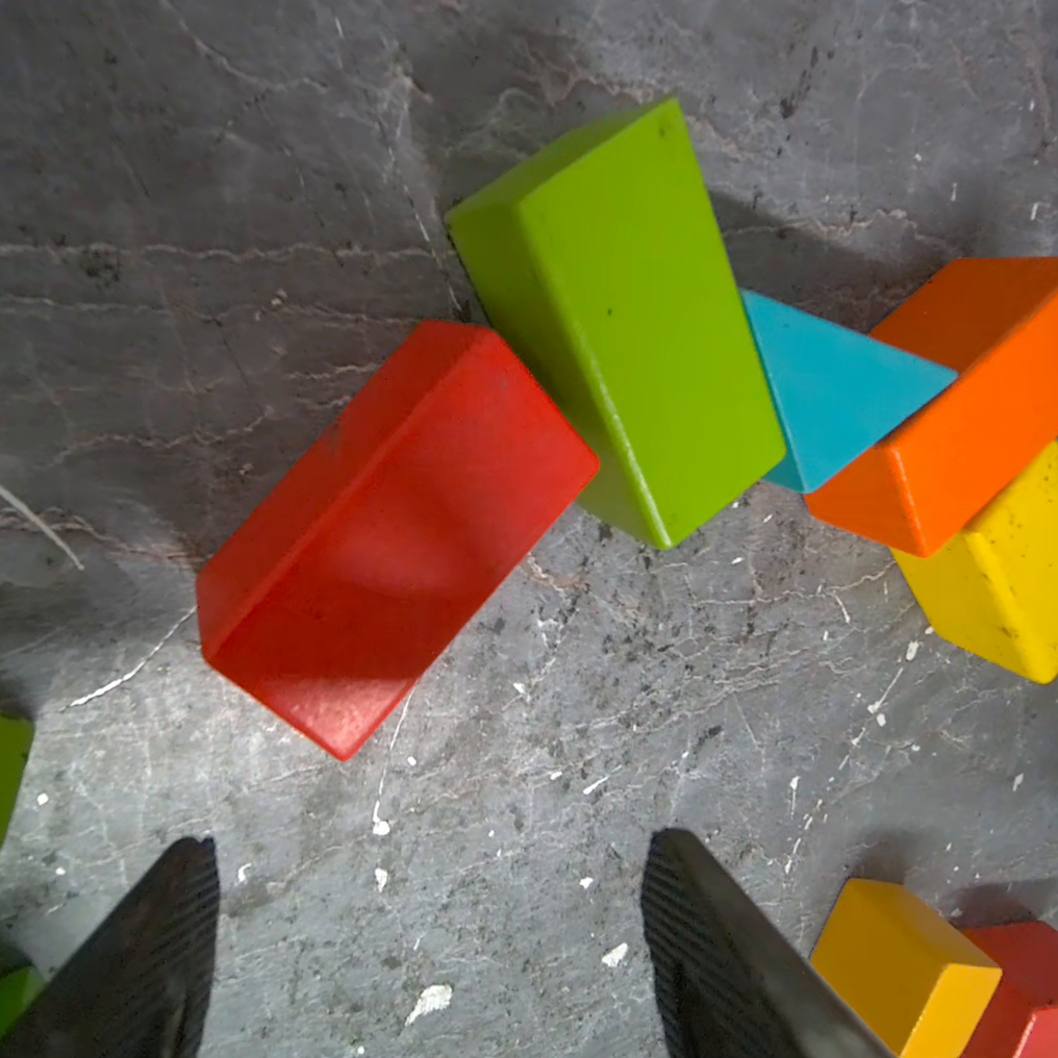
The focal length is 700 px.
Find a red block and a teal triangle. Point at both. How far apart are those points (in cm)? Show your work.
Red block: at (408, 511), depth ≈ 9.9 cm
Teal triangle: at (846, 381), depth ≈ 12.2 cm
Offset across the image ≈ 7.8 cm
Depth offset = 12.2 - 9.9 = 2.3 cm
Total distance = √(offset across the image² + depth offset²) = √(7.8² + 2.3²) = 8.1 cm
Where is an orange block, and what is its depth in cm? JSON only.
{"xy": [1006, 321], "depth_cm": 13.8}
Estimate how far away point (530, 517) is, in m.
0.11
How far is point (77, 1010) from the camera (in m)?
0.06
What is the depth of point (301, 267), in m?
0.12
